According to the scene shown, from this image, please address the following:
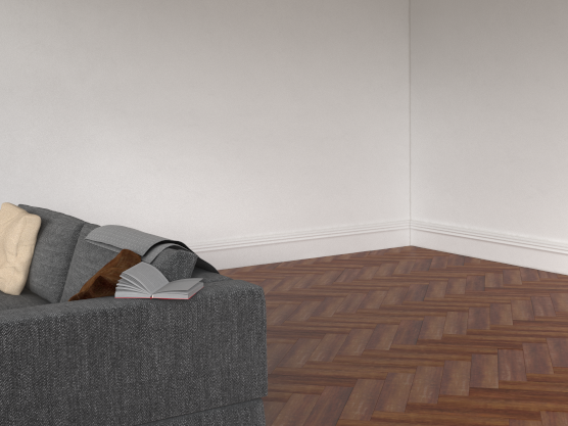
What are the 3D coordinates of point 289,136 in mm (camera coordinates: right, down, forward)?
(48, -655, 7726)

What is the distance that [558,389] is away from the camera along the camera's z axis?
4248 mm

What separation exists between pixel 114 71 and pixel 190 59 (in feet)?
2.12

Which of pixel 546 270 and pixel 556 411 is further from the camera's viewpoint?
pixel 546 270

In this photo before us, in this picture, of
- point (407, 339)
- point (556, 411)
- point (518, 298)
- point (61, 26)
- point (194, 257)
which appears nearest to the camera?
point (194, 257)

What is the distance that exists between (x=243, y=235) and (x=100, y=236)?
3.47 metres

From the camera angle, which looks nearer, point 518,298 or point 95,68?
point 518,298

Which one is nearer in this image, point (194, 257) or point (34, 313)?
point (34, 313)

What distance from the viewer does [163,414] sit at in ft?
11.0

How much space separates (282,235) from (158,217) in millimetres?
1168

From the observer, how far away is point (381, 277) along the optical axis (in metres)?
7.01

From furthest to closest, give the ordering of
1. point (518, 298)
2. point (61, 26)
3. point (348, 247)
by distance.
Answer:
point (348, 247) > point (61, 26) > point (518, 298)

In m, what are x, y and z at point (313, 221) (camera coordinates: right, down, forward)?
(0.25, 0.07, 7.94)

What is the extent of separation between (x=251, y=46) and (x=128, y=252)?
4.06 m

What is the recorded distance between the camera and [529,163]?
7.23 metres

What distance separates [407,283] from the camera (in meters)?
6.76

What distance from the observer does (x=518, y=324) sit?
5.48 meters

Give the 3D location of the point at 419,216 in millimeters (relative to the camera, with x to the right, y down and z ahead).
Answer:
(1256, 27, 8415)

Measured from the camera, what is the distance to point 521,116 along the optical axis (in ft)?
23.8

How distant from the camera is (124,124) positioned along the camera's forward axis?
272 inches

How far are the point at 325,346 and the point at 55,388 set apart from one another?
2.18 m

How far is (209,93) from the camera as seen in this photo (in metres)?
7.28

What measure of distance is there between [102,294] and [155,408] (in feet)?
1.51
